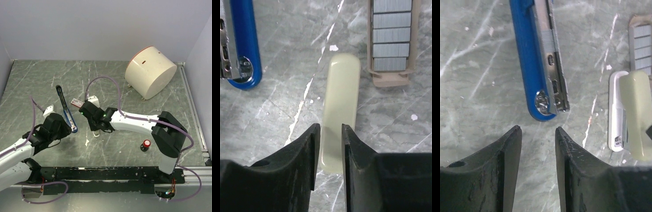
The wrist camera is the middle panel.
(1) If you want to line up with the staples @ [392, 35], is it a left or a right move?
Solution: Right.
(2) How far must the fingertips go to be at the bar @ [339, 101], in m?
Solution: 0.025 m.
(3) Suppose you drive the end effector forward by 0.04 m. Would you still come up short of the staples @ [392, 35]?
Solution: Yes.
